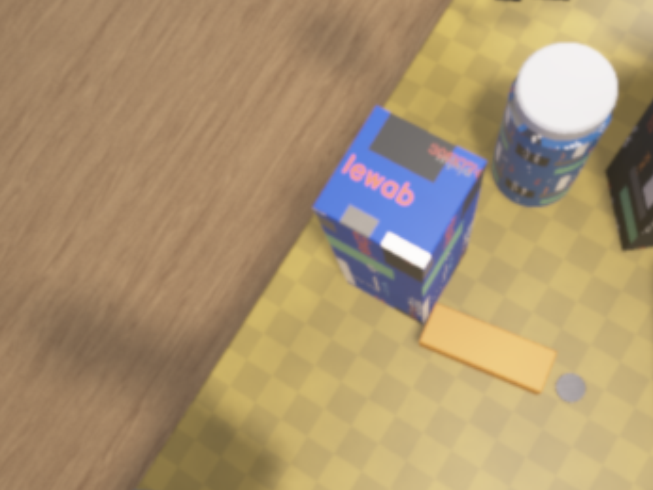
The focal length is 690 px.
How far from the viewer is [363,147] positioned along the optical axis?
15.69 inches

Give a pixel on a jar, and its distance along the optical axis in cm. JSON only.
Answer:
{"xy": [552, 123], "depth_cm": 43.9}

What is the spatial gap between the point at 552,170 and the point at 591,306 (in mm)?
126

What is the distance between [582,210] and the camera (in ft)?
1.85

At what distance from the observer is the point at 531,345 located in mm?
515

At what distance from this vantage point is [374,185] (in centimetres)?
39.1

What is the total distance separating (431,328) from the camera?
1.735 ft

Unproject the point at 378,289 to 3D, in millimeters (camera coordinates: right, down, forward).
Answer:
(40, 34, 518)

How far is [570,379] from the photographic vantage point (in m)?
0.53

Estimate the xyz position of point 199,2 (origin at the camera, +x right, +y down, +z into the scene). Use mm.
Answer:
(-258, -490, 1454)

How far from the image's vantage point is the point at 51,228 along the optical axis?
135.7cm

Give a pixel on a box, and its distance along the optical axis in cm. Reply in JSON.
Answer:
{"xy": [401, 212], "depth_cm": 38.5}

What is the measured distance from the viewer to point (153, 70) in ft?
4.67
